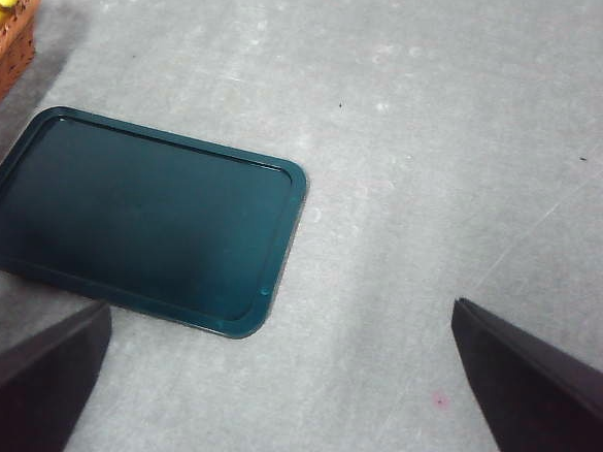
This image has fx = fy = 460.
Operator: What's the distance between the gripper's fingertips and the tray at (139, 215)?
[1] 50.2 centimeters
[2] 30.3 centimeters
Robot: 2
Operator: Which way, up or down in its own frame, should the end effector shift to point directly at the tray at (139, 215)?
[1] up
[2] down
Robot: 2
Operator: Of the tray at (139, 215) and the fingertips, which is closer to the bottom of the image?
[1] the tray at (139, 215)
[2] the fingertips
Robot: 2
